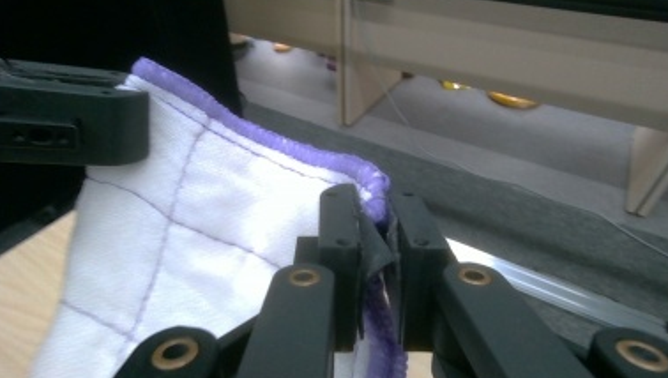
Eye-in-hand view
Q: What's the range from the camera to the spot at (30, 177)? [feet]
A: 3.9 ft
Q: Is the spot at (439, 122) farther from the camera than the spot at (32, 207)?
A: yes
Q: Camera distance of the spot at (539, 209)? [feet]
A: 4.4 ft
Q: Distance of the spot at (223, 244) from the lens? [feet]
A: 0.5 ft
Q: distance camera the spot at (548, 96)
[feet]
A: 4.2 ft
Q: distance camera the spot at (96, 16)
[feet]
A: 3.5 ft
